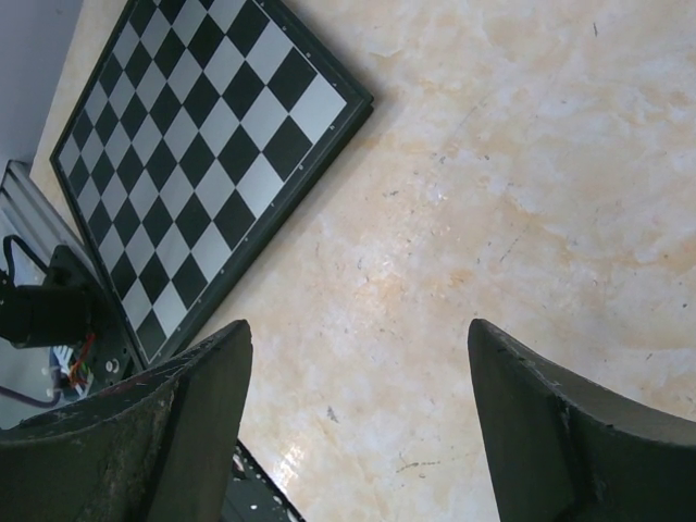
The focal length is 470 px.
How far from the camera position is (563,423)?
76mm

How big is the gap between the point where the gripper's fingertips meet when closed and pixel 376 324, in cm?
16.3

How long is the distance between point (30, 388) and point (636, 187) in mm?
667

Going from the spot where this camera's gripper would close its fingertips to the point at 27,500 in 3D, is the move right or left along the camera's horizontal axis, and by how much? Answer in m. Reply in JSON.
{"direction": "left", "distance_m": 0.040}

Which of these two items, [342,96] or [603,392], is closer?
[603,392]

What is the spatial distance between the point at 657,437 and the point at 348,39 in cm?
33.5

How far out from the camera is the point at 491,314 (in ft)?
0.868

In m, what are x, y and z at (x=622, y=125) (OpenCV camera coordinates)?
(0.139, -0.069, 0.230)

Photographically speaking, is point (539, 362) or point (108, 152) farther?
point (108, 152)

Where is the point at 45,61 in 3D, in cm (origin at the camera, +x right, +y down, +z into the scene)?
(-39.3, -26.0, 62.8)

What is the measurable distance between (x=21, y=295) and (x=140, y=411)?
44.8cm

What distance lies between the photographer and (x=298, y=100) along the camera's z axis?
0.333 metres

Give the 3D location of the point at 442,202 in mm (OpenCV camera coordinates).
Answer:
(58, -36, 287)

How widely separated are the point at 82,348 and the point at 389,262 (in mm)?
362

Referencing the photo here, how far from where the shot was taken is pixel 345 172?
33.2 centimetres

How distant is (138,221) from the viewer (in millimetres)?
441

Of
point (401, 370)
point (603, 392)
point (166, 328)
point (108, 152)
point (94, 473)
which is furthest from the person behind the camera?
point (108, 152)

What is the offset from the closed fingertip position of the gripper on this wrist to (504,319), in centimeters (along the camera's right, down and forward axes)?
(8.4, 1.1, 11.1)

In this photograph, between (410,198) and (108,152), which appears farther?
(108,152)

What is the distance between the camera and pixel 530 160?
0.844 feet

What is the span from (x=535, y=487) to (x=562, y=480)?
0.049ft

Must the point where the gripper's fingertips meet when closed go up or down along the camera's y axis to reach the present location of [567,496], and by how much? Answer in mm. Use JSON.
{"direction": "down", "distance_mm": 17}

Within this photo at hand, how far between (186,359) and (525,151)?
22.0 centimetres

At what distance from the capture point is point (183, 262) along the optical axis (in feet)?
1.311

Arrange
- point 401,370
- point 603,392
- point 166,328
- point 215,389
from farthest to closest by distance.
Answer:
point 166,328
point 401,370
point 215,389
point 603,392

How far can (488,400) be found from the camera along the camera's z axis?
4.82 inches

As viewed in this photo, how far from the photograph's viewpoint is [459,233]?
279 millimetres
